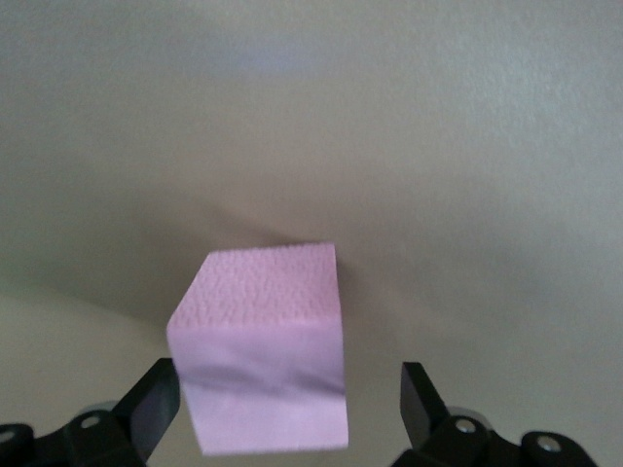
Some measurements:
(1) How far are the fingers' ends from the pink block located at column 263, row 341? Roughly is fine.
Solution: about 5 centimetres
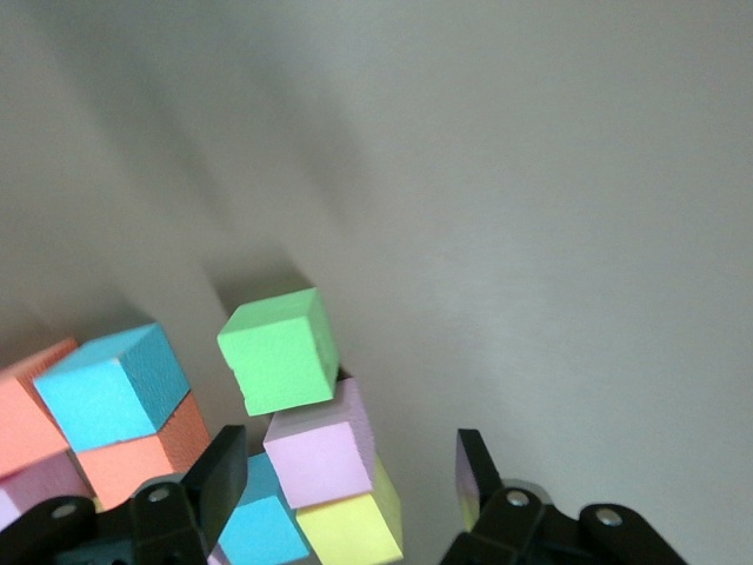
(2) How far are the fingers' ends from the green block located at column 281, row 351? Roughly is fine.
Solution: about 13 centimetres
